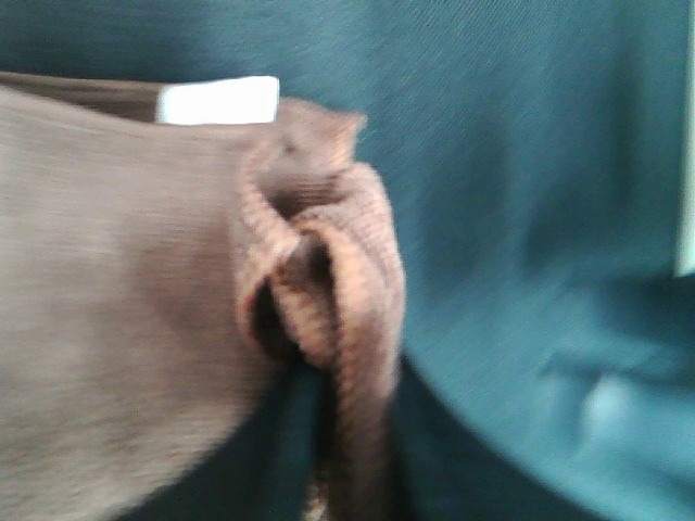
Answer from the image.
How far does the camera sit from the spot at x=130, y=60? Reply in plain English. Roughly 15.7 centimeters from the viewpoint.
Now find how far the spot at x=407, y=406 is from the spot at x=85, y=33. Reply in plain English. approx 13.4 centimeters
Find the distance between the spot at x=298, y=490 and the spot at x=130, y=60. Reply in plain English. The distance is about 13.5 centimeters.
Work out how far the spot at x=388, y=417 is from the camera's viewpoint. Reply in plain English. 8.8 centimeters or so.
Which would the camera see as farther away: the spot at x=298, y=490 or the spot at x=407, y=406? Reply in plain English. I'd go with the spot at x=407, y=406.
